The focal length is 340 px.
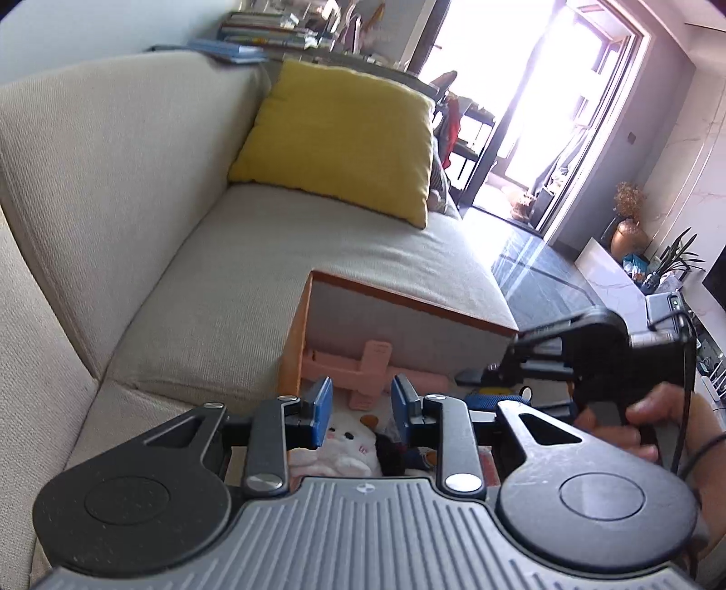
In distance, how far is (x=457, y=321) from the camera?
350mm

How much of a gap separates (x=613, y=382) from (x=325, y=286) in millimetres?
274

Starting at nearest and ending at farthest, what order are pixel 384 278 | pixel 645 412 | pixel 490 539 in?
pixel 490 539 < pixel 645 412 < pixel 384 278

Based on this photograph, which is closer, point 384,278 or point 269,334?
point 269,334

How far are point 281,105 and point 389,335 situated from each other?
1.954 ft

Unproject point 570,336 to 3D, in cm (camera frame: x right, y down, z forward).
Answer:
(16.6, 2.4, 24.1)

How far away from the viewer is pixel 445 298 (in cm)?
56.4

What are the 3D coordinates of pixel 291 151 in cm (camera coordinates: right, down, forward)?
(-16.0, -32.8, 64.7)

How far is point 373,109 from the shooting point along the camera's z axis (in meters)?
0.679

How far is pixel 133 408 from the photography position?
27.3 cm

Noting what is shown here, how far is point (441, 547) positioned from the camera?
0.044 meters

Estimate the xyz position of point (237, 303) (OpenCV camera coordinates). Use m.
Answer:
(-0.166, -0.005, 0.410)

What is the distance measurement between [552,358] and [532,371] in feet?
0.072

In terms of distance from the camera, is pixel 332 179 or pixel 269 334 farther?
pixel 332 179

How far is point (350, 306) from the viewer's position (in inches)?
13.03

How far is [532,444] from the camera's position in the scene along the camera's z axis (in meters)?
0.071

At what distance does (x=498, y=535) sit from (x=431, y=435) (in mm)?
55

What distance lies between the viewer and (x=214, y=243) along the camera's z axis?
484mm

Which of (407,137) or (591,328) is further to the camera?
(407,137)

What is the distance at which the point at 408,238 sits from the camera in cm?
69.2

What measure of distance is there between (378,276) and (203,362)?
309 millimetres

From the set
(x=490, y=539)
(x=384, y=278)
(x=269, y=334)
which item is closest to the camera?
(x=490, y=539)

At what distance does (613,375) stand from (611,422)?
4.0 centimetres
